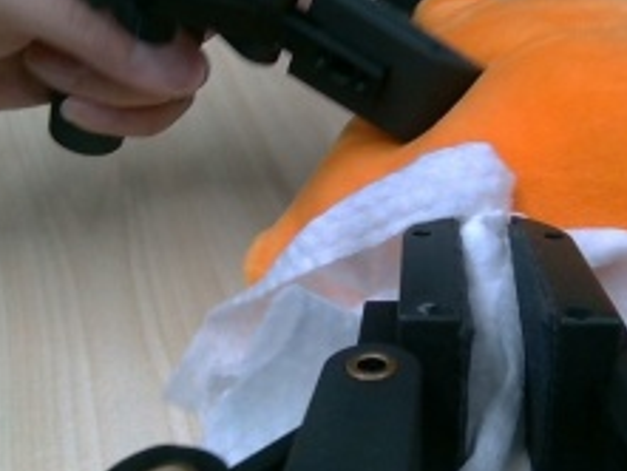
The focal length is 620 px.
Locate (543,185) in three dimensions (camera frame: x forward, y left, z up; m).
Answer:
(0.111, -0.043, 0.009)

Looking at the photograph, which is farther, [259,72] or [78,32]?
[259,72]

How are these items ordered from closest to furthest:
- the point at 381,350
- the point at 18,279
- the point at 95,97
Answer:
the point at 381,350 → the point at 95,97 → the point at 18,279

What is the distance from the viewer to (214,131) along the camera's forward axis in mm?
289

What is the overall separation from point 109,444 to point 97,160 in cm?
14.0

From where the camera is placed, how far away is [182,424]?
186mm

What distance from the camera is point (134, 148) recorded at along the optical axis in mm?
289

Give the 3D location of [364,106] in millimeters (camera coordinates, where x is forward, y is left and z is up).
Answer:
(134, -11, 28)

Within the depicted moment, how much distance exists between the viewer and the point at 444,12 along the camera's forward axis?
170mm

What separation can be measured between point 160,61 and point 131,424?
10.3 centimetres

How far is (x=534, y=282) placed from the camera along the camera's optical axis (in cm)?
7.6

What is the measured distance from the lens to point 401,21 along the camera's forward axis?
13.3 centimetres

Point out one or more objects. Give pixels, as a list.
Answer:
- white wipe (387, 251)

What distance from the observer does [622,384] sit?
0.059m

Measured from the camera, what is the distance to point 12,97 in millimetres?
207

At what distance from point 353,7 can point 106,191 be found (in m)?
0.169

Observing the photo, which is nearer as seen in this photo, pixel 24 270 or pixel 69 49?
pixel 69 49
